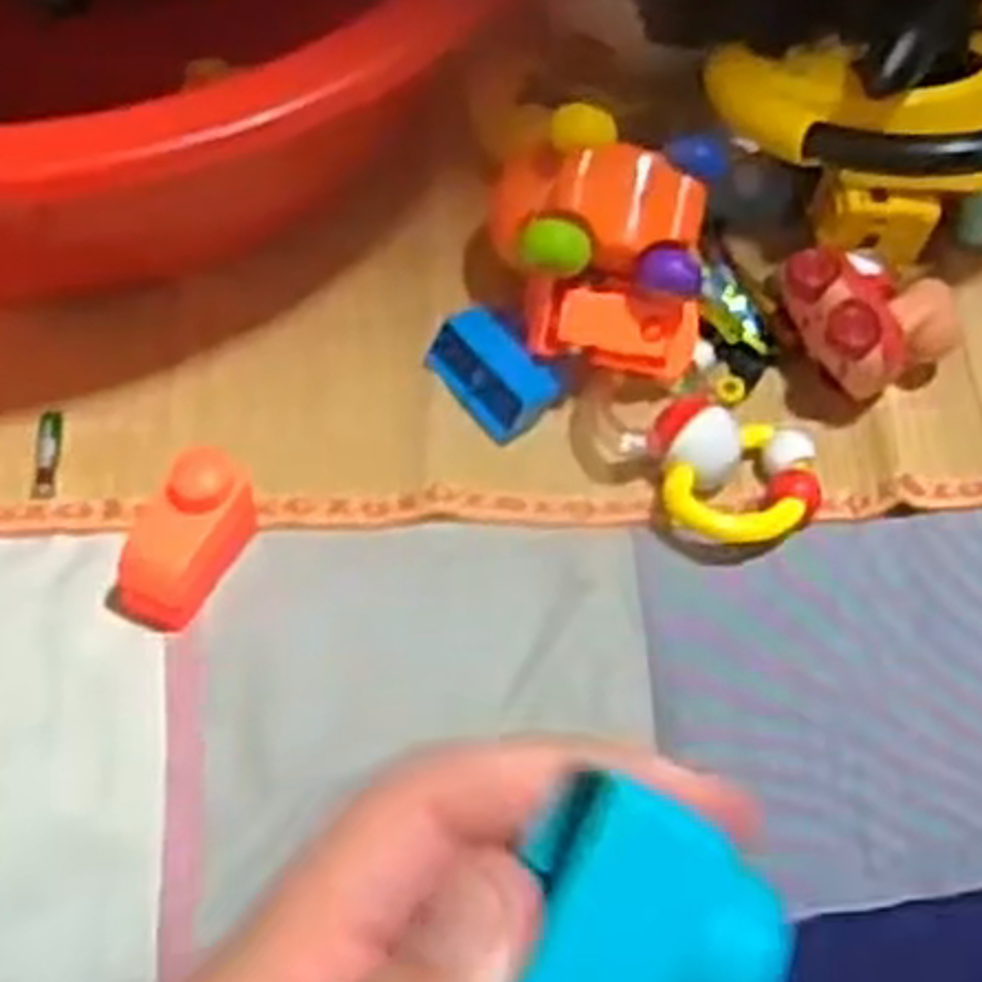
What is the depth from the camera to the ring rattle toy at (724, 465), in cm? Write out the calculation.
Edges: (652, 474), (819, 475)
Actual span across the view ≈ 7.4 cm
Apparent span = √((819 - 652)² + (475 - 474)²) = 167 px
Focal length ≈ 1580 px
Distance = focal length × actual span / apparent span = 1580 × 7.4 / 167 = 70.0 cm
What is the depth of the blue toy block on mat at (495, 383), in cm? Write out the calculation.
Edges: (442, 322), (541, 420)
Actual span across the view ≈ 6.4 cm
Apparent span = √((541 - 442)² + (420 - 322)²) = 139 px
Distance = focal length × actual span / apparent span = 1580 × 6.4 / 139 = 72.7 cm
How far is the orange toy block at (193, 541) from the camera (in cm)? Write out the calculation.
Edges: (238, 465), (126, 621)
Actual span across the view ≈ 7.9 cm
Apparent span = √((238 - 126)² + (621 - 465)²) = 192 px
Distance = focal length × actual span / apparent span = 1580 × 7.9 / 192 = 65.0 cm
